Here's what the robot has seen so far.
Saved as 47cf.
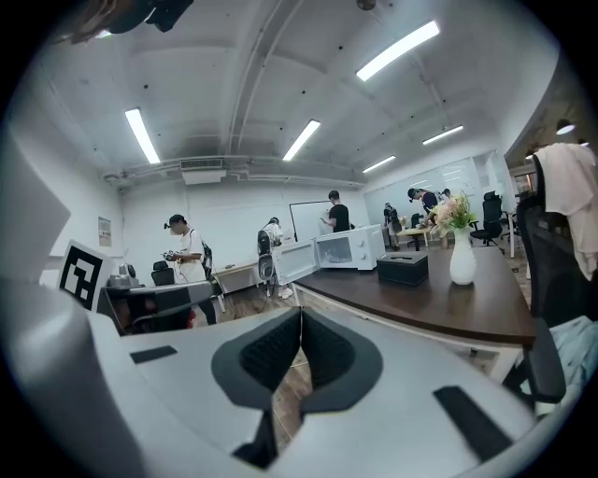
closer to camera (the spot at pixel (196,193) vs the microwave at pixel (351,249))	the microwave at pixel (351,249)
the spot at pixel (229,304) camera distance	2.65 m
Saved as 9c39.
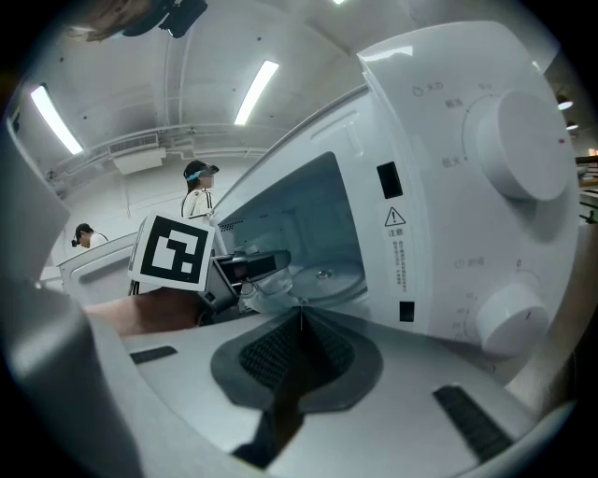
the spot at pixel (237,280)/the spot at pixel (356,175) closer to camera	the spot at pixel (356,175)
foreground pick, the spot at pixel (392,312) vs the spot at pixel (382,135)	the spot at pixel (382,135)
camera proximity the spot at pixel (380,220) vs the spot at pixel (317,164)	the spot at pixel (380,220)
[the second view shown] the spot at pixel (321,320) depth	0.09 m
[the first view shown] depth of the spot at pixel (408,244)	4.05 m
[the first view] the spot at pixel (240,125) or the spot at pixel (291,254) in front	the spot at pixel (291,254)
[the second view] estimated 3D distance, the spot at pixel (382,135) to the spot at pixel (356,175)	0.03 m
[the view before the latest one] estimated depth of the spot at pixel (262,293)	3.10 m
